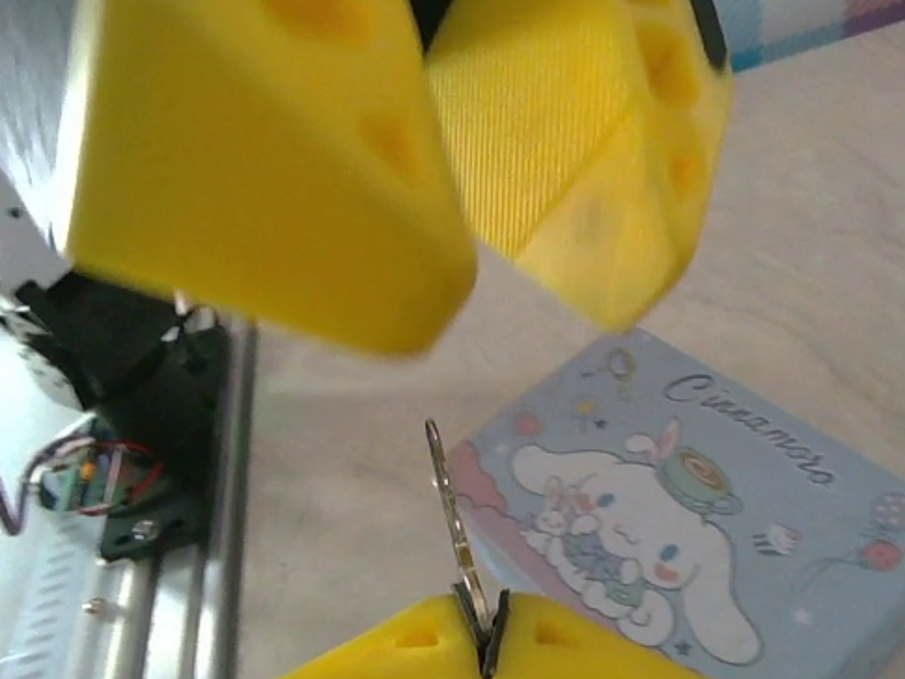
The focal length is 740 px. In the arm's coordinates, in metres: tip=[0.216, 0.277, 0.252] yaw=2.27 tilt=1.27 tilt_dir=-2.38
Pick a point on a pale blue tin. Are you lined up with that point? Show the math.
Pale blue tin: at (719, 541)
Spot straight below the gripper: below the image
Offset right in the image ~ 0.056 m
Offset up in the image ~ 0.111 m
Image right, in the arm's axes = (cos(yaw), sin(yaw)) = (cos(2.27), sin(2.27)) = (-0.644, 0.765)
Image up, in the arm's axes = (-sin(yaw), cos(yaw)) = (-0.765, -0.644)
Move = offset right * image right + offset up * image up = 0.056 * (-0.644, 0.765) + 0.111 * (-0.765, -0.644) = (-0.121, -0.029) m
New position = tip + move = (0.216, 0.277) + (-0.121, -0.029) = (0.095, 0.248) m
Length of the move = sqrt((-0.121)**2 + (-0.029)**2) = 0.124 m
Lined up (within 0.02 m)? 0.124 >= 0.02, so no
